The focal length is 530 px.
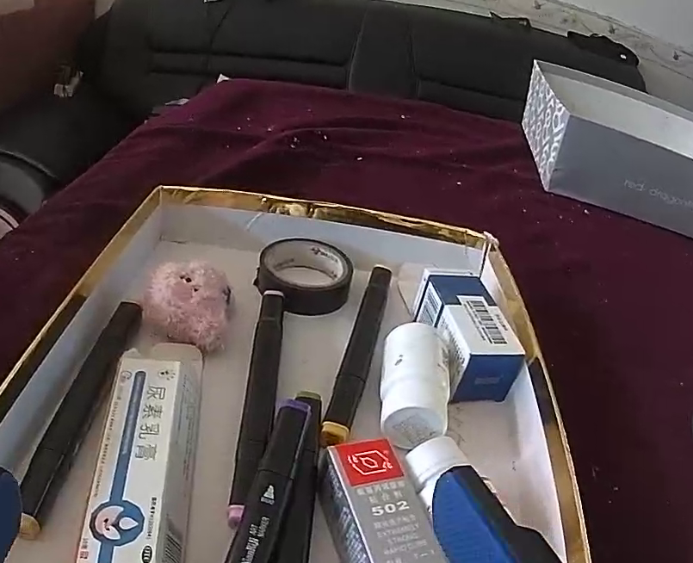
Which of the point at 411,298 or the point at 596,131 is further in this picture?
the point at 596,131

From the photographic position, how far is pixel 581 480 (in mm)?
241

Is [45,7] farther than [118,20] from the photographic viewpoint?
No

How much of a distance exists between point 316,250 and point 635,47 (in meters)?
1.851

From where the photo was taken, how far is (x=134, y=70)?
146.4 cm

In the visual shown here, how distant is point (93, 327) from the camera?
249mm

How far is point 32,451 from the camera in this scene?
18.7 centimetres

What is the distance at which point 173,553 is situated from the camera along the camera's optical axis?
6.40 inches

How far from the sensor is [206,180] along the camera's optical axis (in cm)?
41.2

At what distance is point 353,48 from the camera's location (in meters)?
1.453

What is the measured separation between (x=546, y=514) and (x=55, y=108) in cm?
150.9

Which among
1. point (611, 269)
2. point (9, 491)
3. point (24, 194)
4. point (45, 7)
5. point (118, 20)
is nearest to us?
point (9, 491)

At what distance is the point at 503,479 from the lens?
0.759ft

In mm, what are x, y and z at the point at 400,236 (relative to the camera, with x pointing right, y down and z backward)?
(36, -30, -350)

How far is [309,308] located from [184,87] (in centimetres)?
139.2

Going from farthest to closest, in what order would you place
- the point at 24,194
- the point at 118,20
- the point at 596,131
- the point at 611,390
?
the point at 118,20
the point at 24,194
the point at 596,131
the point at 611,390

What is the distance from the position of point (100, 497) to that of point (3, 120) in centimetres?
139.3

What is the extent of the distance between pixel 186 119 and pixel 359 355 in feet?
1.355

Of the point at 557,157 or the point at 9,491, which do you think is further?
the point at 557,157

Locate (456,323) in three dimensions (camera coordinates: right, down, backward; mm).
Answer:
(57, 20, -269)

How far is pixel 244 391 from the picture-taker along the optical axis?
0.249m

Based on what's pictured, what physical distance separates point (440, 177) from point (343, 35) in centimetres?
110.7

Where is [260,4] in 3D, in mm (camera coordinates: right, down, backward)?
(-217, -847, -1446)
